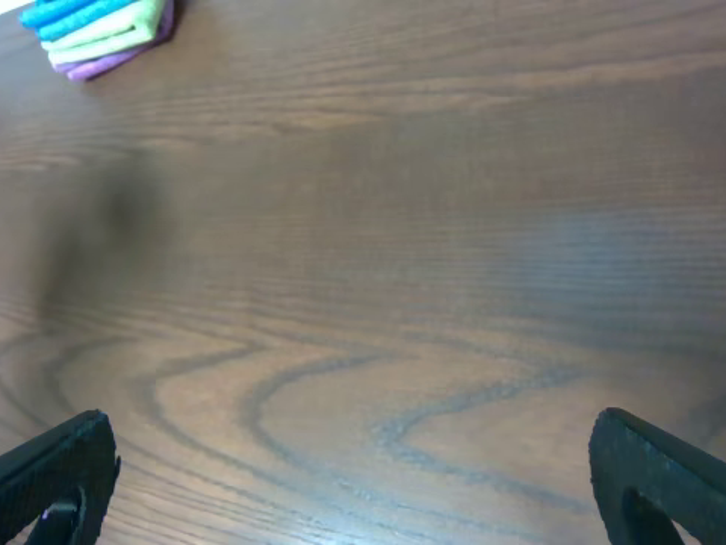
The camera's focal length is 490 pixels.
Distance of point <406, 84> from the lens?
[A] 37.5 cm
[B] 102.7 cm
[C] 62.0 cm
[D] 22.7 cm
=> [A] 37.5 cm
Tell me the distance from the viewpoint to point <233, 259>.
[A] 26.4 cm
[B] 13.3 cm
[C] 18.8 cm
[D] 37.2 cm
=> [D] 37.2 cm
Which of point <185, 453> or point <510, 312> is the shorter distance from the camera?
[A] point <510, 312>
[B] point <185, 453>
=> [A] point <510, 312>
